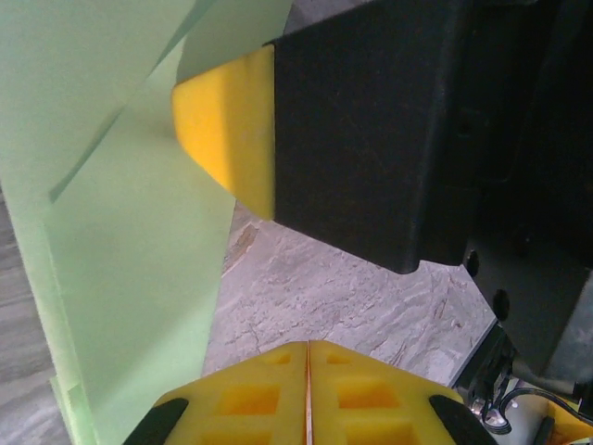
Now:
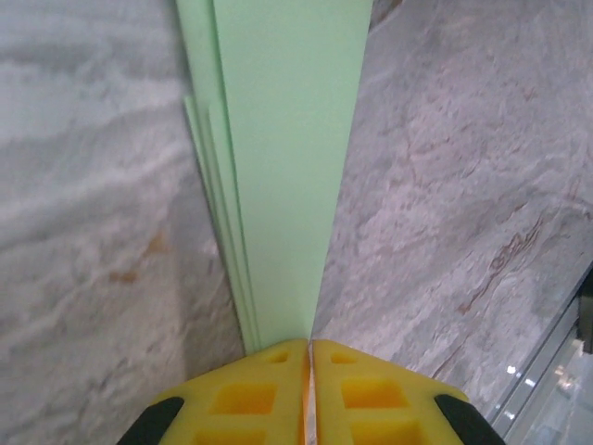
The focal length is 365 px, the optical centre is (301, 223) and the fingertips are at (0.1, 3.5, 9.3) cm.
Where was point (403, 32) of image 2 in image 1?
[249, 269]
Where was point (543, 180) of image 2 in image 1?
[404, 316]
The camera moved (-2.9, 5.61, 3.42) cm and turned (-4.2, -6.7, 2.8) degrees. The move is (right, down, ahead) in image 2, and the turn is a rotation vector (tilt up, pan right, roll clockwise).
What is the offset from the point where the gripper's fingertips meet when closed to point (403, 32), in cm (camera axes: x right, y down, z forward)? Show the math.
In image 1: (249, 269)
Lens distortion: small
Without the rotation = (249, 269) rotated by (4.2, 6.7, -2.8) degrees = (294, 243)
Disparity in y = 243 - 32 = 211 px
Pixels from centre = 243 - 223 = 20 px
Depth = (focal length × move down - pixels from centre × move ahead) / disparity = (365 × 5.61 - 20 × 3.42) / 211 = (2047.65 - 68.4) / 211 = 1979.25 / 211 = 9.4 cm
Right of the camera = (x - centre x) × depth / focal length = (403 - 301) × 9.4 / 365 = 2.6 cm
Down from the camera = (y - centre y) × depth / focal length = (32 - 223) × 9.4 / 365 = -4.9 cm
Offset = (right, down, depth) - fingertips = (2.6, -4.9, 9.4) - (0.1, 3.5, 9.3) = (2.5, -8.4, 0.1) cm
Is that point where the fingertips would close? no
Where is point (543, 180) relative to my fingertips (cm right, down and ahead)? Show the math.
In image 1: (404, 316)
Lens distortion: small
Without the rotation = (404, 316) rotated by (4.2, 6.7, -2.8) degrees = (454, 285)
Disparity in y = 285 - 180 = 105 px
Pixels from centre = 285 - 223 = 62 px
Depth = (focal length × move down - pixels from centre × move ahead) / disparity = (365 × 5.61 - 62 × 3.42) / 105 = (2047.65 - 212.04) / 105 = 1835.61 / 105 = 17.5 cm
Right of the camera ≈ 11.8 cm
Down from the camera ≈ -2.1 cm
Offset = (right, down, depth) - fingertips = (11.8, -2.1, 17.5) - (0.1, 3.5, 9.3) = (11.7, -5.6, 8.2) cm
Is that point where the fingertips would close? no
